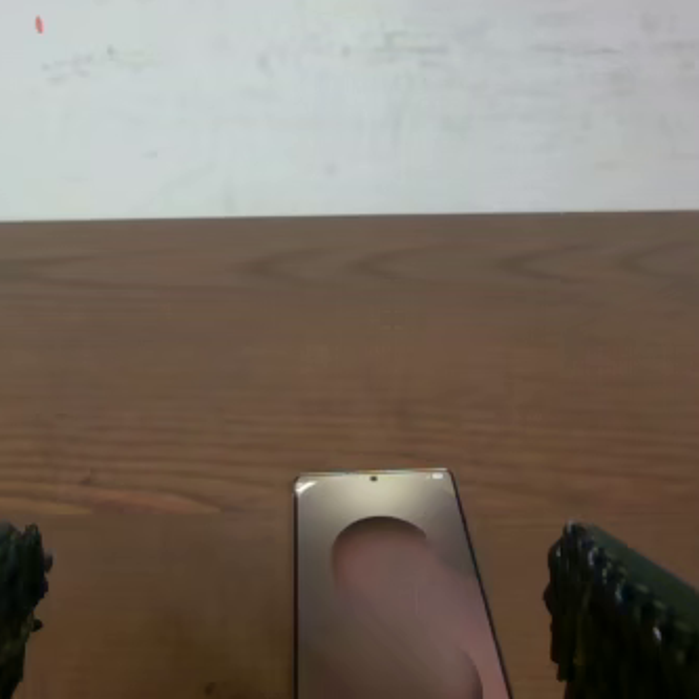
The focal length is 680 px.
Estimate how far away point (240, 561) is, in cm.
30.3
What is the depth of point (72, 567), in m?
0.302
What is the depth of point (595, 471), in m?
0.346
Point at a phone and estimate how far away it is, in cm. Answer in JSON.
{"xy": [397, 639], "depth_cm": 27.0}
